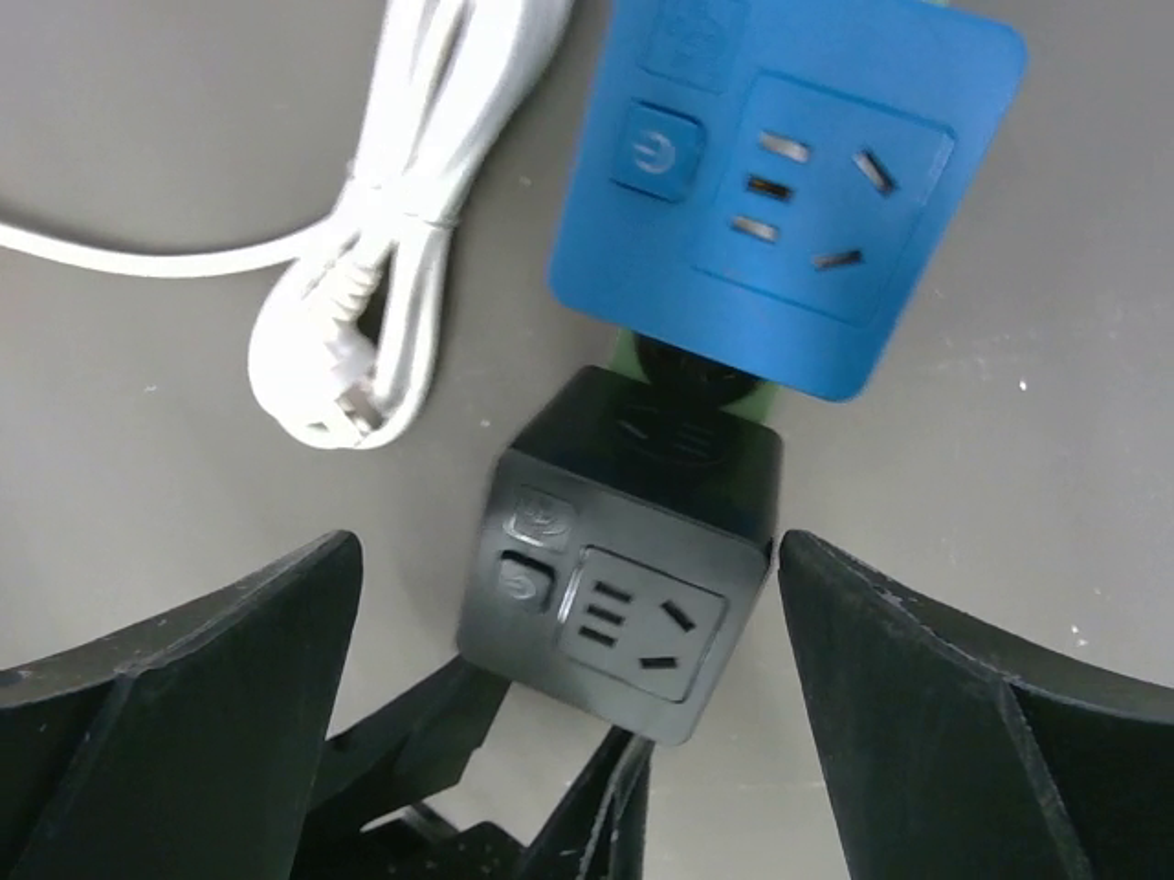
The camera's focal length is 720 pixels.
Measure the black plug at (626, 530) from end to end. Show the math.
True size ≈ 7.9 cm
Opposite edges: (563, 701), (676, 399)
Size in pixels = sqrt((676 - 563)^2 + (701 - 399)^2) = 322 px
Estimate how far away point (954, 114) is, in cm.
10.2
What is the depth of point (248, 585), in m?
0.108
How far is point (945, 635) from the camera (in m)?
0.091
